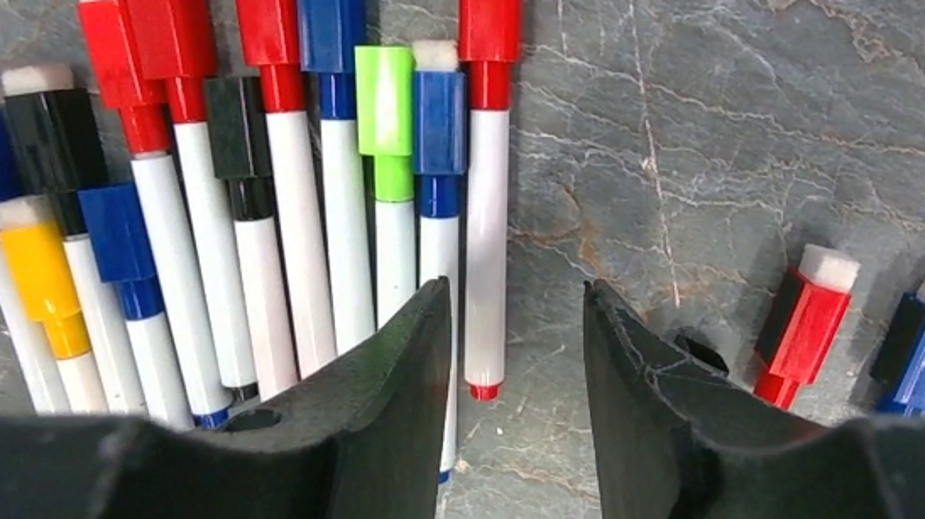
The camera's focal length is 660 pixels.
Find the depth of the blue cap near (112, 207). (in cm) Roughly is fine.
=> 16 centimeters.
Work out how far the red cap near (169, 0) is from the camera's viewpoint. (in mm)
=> 142 millimeters.
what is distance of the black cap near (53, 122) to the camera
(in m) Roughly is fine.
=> 0.15 meters.
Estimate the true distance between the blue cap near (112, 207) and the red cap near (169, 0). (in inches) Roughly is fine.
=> 2 inches.
